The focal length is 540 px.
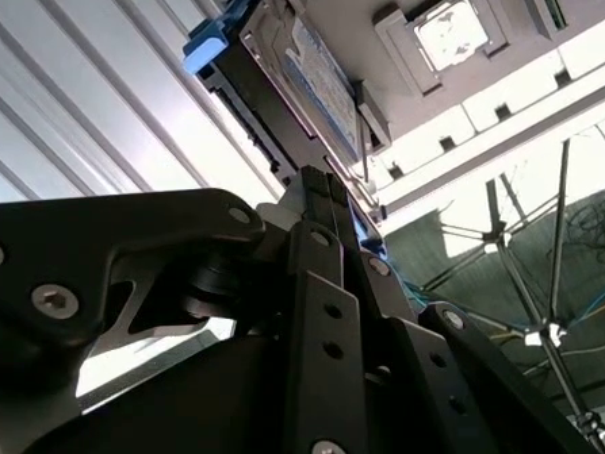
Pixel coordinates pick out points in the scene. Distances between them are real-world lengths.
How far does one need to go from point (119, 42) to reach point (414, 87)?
19.0 cm

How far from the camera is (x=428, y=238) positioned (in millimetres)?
1403

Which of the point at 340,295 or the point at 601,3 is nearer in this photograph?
the point at 340,295

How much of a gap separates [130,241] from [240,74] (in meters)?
0.12

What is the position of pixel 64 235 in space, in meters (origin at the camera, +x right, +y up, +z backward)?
(-0.038, -0.001, -0.083)

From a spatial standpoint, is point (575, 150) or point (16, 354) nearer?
point (16, 354)

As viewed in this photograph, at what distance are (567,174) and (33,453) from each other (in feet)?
4.68

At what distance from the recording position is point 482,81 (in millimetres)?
342

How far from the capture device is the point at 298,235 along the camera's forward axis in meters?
0.12

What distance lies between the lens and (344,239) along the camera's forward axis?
5.27 inches

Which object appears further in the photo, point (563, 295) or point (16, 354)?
point (563, 295)

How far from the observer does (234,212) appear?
0.371 ft

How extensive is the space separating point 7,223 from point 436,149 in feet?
1.08

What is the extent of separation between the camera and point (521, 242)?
1402 mm

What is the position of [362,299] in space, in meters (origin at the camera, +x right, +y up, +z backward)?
(0.013, -0.016, -0.116)

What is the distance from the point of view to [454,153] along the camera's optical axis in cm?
37.8

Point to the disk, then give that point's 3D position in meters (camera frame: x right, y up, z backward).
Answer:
(298, 69), at (-0.002, 0.068, -0.233)

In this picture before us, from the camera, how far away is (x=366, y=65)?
334 millimetres
